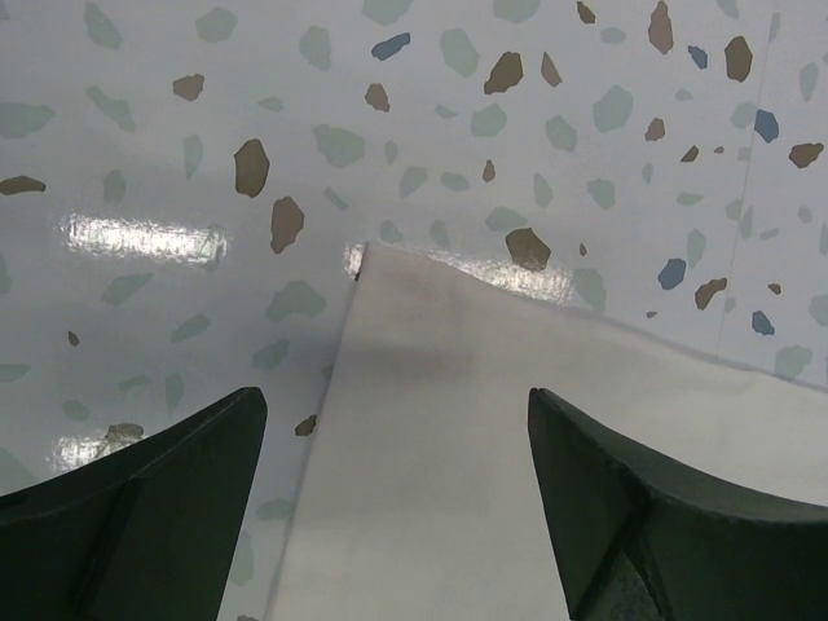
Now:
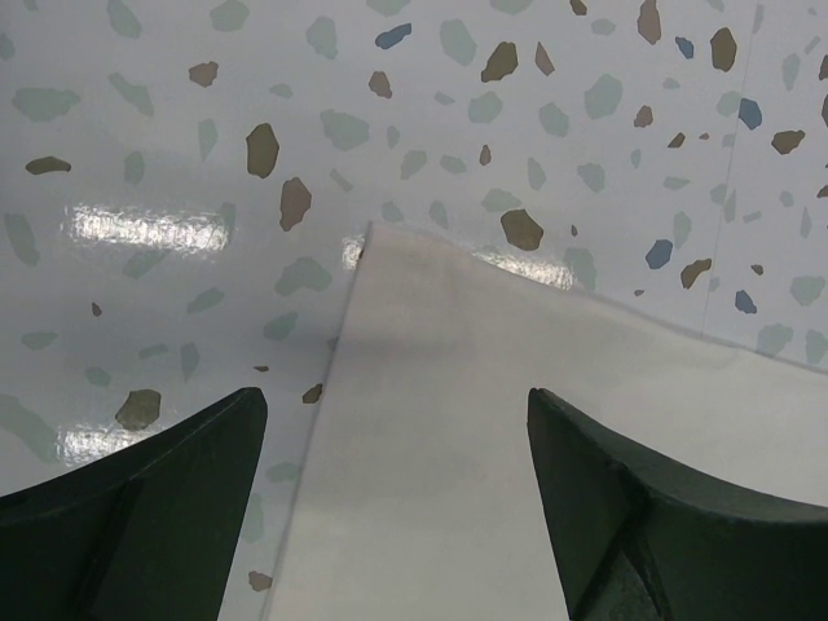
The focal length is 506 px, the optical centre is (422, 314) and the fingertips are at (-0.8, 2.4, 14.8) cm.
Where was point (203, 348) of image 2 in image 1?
[189, 379]
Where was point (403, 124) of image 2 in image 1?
[401, 139]
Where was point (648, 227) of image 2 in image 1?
[661, 245]
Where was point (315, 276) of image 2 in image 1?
[307, 301]
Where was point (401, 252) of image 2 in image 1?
[399, 275]
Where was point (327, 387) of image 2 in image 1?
[322, 418]
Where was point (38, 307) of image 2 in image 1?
[10, 336]
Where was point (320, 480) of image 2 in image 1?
[315, 508]
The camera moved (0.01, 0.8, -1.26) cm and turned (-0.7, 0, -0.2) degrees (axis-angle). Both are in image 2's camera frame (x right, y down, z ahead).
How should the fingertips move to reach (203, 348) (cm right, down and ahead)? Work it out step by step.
In image 1: (189, 379)
Lens distortion: small
With the camera's turn undone = (189, 379) rotated by (0.7, 0, 0.2) degrees = (189, 372)
Parallax in y = 372 - 348 = 24 px
Pixels from centre = 372 - 314 = 58 px
Depth = (focal length · move down - pixels from centre · move ahead) / parallax = (506 · 0.8 - 58 · (-1.26)) / 24 = (404.8 - (-73.08)) / 24 = 477.88 / 24 = 19.9 cm
Right of the camera = (x - centre x) · depth / focal length = (203 - 422) · 19.9 / 506 = -8.6 cm
Down from the camera = (y - centre y) · depth / focal length = (348 - 314) · 19.9 / 506 = 1.3 cm
Offset = (right, down, depth) - fingertips = (-8.6, 1.3, 19.9) - (-0.8, 2.4, 14.8) = (-7.8, -1.1, 5.1) cm
Between the fingers? no
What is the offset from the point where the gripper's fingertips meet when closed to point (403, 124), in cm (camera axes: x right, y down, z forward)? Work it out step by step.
In image 1: (401, 139)
Lens distortion: small
With the camera's turn undone = (401, 139) rotated by (0.7, 0, 0.2) degrees = (402, 132)
Parallax in y = 132 - 124 = 8 px, too small to triangulate
Estimated depth ≈ 20.6 cm
Right of the camera = (x - centre x) · depth / focal length = (403 - 422) · 20.6 / 506 = -0.8 cm
Down from the camera = (y - centre y) · depth / focal length = (124 - 314) · 20.6 / 506 = -7.7 cm
Offset = (right, down, depth) - fingertips = (-0.8, -7.7, 20.6) - (-0.8, 2.4, 14.8) = (0.0, -10.1, 5.8) cm
Between the fingers? no
